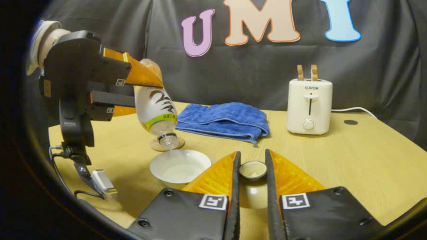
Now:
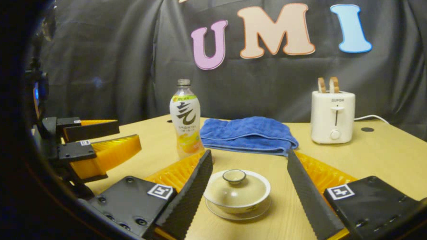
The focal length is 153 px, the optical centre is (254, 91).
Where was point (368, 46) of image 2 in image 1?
[356, 35]
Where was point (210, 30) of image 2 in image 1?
[198, 19]
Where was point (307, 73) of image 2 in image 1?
[291, 60]
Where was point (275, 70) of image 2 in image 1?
[260, 57]
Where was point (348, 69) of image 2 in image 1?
[334, 58]
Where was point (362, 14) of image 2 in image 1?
[352, 3]
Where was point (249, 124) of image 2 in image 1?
[224, 109]
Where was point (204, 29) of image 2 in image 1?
[193, 18]
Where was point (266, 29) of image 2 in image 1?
[251, 17]
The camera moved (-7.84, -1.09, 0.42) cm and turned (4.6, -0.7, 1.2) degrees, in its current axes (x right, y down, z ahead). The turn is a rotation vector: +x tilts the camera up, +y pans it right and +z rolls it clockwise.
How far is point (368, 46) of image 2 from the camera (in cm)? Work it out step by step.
Match in image 1: (356, 35)
Lens distortion: too large to triangulate
Estimated depth ≈ 57.2 cm
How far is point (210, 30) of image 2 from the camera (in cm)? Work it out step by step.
Match in image 1: (198, 19)
Lens distortion: too large to triangulate
Estimated depth ≈ 89.2 cm
